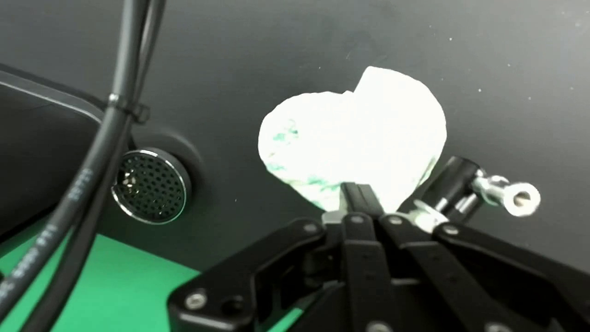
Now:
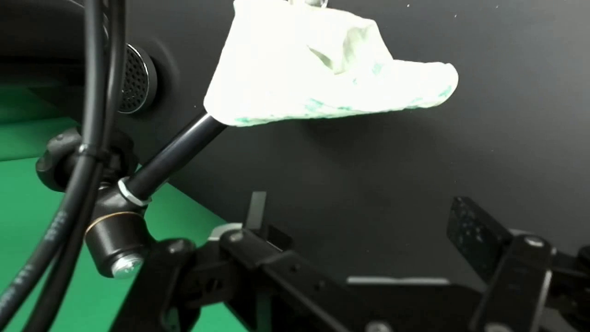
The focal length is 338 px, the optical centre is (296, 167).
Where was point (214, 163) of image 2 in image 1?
hidden
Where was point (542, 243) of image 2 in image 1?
on the gripper
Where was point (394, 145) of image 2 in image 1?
hidden
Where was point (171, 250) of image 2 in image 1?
on the gripper
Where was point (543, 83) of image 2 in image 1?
out of view
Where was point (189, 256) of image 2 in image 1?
on the gripper
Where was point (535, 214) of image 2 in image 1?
out of view
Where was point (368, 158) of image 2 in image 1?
hidden
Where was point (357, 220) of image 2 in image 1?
hidden
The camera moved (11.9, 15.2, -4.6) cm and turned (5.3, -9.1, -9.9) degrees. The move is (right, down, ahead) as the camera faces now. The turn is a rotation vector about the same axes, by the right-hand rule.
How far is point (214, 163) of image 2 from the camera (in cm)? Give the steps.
Same point in image 1: hidden, so can't triangulate
Estimated depth ≈ 46.7 cm
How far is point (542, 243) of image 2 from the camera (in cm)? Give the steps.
Same point in image 1: it moves with the camera, so can't triangulate
Estimated depth ≈ 11.5 cm
